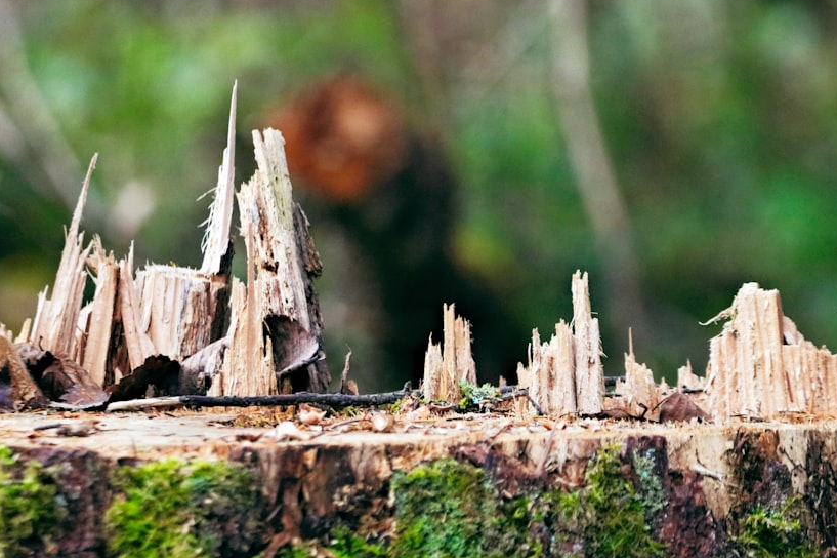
how long the jagged wood shard at (280, 273) in real life
=> It's 122 mm long.
Estimate the jagged wood shard at (280, 273)'s real width, not how big it looks in the image.
=> Around 34 mm across.
Say the depth of the jagged wood shard at (280, 273).
=> Close to 673 mm.
